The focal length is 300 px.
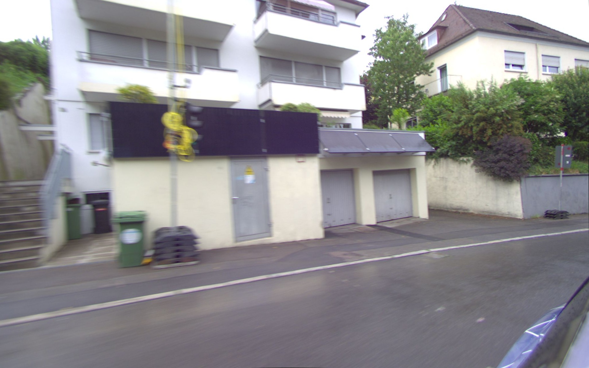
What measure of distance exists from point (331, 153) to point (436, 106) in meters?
10.5

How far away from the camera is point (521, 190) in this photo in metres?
12.8

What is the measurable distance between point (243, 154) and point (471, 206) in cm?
1213

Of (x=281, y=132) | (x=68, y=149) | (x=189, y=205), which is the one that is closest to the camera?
(x=189, y=205)

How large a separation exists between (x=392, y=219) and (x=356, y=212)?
193cm

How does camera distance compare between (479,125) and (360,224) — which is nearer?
(360,224)

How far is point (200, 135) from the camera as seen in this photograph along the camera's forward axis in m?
7.13

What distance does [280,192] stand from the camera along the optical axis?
8202 millimetres

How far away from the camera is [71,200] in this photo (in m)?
9.29

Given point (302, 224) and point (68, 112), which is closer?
point (302, 224)

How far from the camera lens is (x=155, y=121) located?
21.9 feet

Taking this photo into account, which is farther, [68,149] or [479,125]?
[479,125]

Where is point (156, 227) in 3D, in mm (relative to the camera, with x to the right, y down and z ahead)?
(-2960, 994, 6722)

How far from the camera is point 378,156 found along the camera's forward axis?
11713 millimetres

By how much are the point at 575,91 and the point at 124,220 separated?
63.4 ft

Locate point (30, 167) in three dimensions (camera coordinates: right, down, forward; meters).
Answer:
(-11.96, -0.59, 14.00)

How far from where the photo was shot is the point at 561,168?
45.7 ft

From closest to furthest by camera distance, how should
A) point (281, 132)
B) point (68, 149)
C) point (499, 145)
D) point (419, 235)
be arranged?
point (281, 132), point (419, 235), point (68, 149), point (499, 145)

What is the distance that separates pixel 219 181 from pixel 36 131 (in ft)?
48.2

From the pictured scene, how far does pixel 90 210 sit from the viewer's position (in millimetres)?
10312

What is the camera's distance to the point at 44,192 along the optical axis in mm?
6318

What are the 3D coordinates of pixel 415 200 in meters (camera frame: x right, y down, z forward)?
(5.31, 0.80, 12.94)

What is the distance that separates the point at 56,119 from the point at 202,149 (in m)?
6.44
